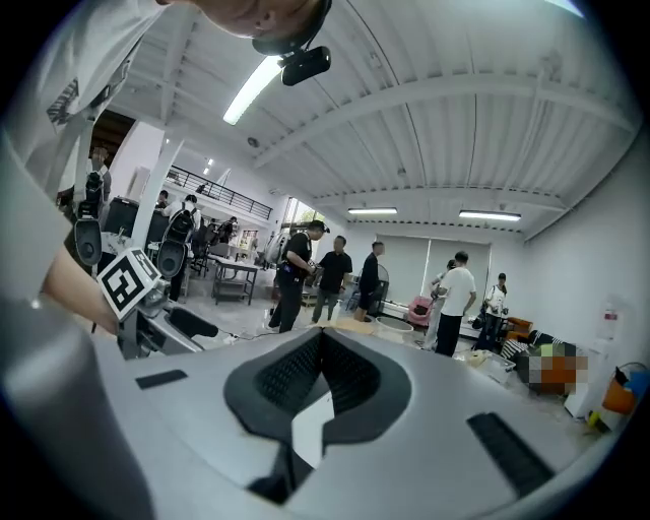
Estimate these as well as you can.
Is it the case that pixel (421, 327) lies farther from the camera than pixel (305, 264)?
Yes
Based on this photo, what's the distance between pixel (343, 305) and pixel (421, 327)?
2.10 meters
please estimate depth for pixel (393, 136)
1.55 meters
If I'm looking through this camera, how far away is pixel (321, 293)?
2.41 meters
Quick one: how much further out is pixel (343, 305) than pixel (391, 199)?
1.37 meters
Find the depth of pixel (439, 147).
1.45 meters
